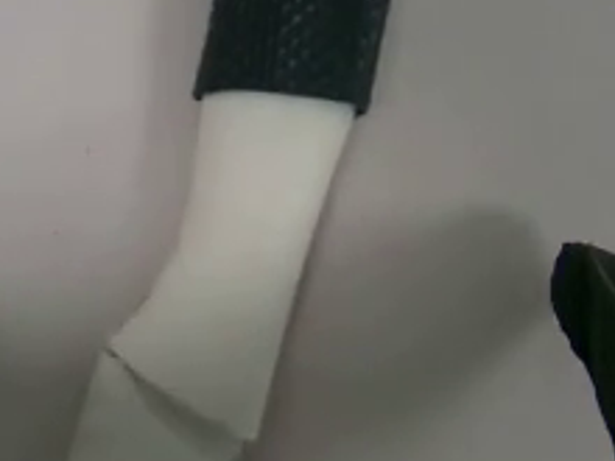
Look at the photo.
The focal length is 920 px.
**Give me the depth of the surface at <96, 359>. Roughly is fine. Tell me briefly.**
I'd estimate 153 mm.

**I need the actual distance from the surface at <129, 4> to the surface at <336, 241>, not the on-screen one. Roughly is fine. Tell me briefly.**
54 mm

**Do you think the surface at <183, 437> or the surface at <437, 104> is closer to the camera? Tell me briefly.**
The surface at <183, 437> is the nearer one.

**Looking at this photo, what's the depth of the surface at <129, 4>? Roughly is fine. Tell me briefly.**
I'd say 156 mm.

**Looking at this photo, what's the depth of the surface at <62, 37>? Roughly is fine. Tell me briefly.**
Maybe 154 mm.

**Checking: how far is the surface at <336, 241> from my camera right now? Roughly is fine. Tell me briefly.**
Its depth is about 162 mm.

**Along the viewing direction, how far away is the surface at <311, 68>? Roughly is fine. Tell me briefly.**
The surface at <311, 68> sits about 142 mm away.

